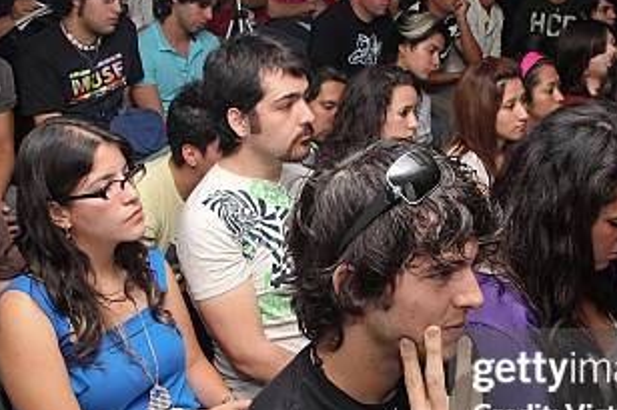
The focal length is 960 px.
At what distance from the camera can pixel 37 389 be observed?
1.64 metres

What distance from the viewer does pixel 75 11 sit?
11.8 feet

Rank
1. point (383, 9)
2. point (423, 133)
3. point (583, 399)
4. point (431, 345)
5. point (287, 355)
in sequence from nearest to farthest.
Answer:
1. point (431, 345)
2. point (583, 399)
3. point (287, 355)
4. point (423, 133)
5. point (383, 9)

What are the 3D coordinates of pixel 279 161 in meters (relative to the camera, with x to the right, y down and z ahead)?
(-0.07, -0.11, 2.34)

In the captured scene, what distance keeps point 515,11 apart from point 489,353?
4795mm

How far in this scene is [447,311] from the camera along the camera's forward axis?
1162 mm

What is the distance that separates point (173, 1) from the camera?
159 inches

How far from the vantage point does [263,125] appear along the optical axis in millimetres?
2304

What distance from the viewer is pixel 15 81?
3.44 m

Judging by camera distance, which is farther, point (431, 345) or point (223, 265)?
point (223, 265)

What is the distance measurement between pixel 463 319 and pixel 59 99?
262cm

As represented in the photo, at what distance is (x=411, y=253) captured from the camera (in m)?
1.14

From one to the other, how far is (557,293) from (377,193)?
1.87ft

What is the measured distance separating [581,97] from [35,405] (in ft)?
8.46

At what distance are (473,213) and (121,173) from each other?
89 centimetres

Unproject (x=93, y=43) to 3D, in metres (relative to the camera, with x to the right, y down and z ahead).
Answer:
(-0.80, -0.60, 3.65)

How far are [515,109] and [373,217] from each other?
6.81 ft

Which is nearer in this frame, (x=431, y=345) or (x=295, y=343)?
(x=431, y=345)

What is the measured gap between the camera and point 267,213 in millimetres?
2217

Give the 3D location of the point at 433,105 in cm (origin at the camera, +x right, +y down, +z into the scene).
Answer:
(56, -45, 433)

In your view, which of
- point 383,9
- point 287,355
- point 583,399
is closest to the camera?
point 583,399

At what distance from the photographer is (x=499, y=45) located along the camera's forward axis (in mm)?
5657

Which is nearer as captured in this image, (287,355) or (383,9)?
(287,355)
